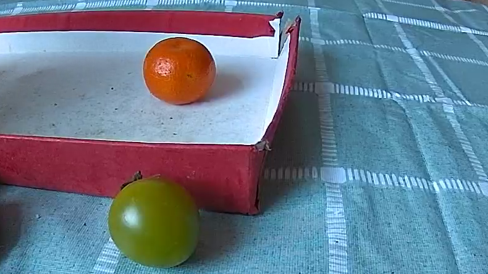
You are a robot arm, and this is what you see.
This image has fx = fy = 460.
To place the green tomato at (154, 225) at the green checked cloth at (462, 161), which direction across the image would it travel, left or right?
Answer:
right
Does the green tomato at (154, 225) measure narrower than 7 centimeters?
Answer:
yes
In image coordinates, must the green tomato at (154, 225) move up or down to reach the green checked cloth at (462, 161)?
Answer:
up
